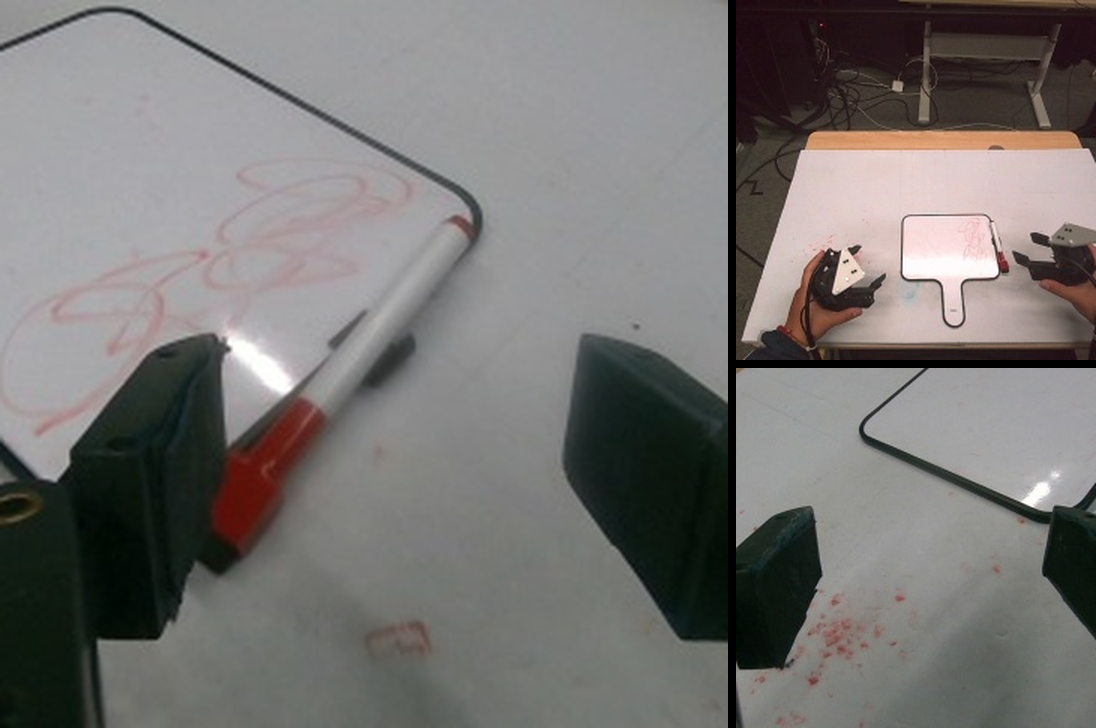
Q: Taking depth into account, what's the distance between the marker at x=371, y=356 and the spot at pixel x=525, y=326?
[A] 27 millimeters
[B] 51 millimeters
A: [B]
Q: Where along the depth axis is the marker at x=371, y=356, counting from the camera?
[A] 341 millimeters
[B] 639 millimeters
[C] 182 millimeters
[D] 97 millimeters
A: [C]
Q: Is the spot at pixel x=383, y=480 in front of the spot at pixel x=158, y=423, as seen from the camera?
[A] Yes
[B] No
A: [B]
